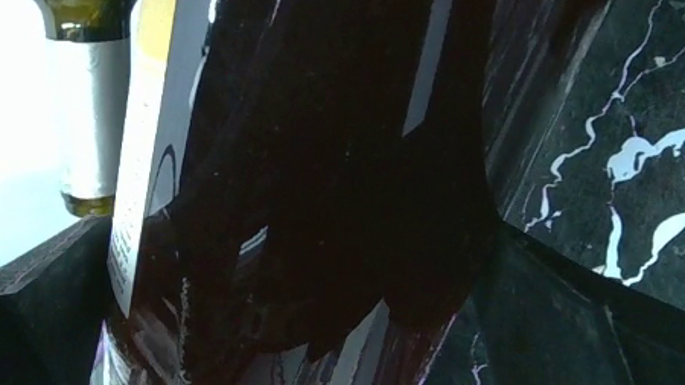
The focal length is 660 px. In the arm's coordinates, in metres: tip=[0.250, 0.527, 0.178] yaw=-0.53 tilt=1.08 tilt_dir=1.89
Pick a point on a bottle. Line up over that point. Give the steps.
Bottle: pixel (308, 219)
Going straight down, the gripper lands at: (639, 131)
Gap right in the image ≈ 0.040 m, ignoring height (the point only appears left of the landing spot because of the viewpoint)
Gap up in the image ≈ 0.020 m, ignoring height (the point only appears below the landing spot because of the viewpoint)
Image right, in the arm's axes = (cos(yaw), sin(yaw)) = (cos(-0.53), sin(-0.53)) = (0.863, -0.506)
Image up, in the arm's axes = (-sin(yaw), cos(yaw)) = (0.506, 0.863)
Move = gap right * image right + gap up * image up = 0.040 * (0.863, -0.506) + 0.020 * (0.506, 0.863) = (0.045, -0.003) m
New position = tip + move = (0.250, 0.527) + (0.045, -0.003) = (0.295, 0.524) m
Length of the move = sqrt(0.045^2 + (-0.003)^2) = 0.045 m
Already lined up (within 0.02 m)? 0.045 >= 0.02, so no
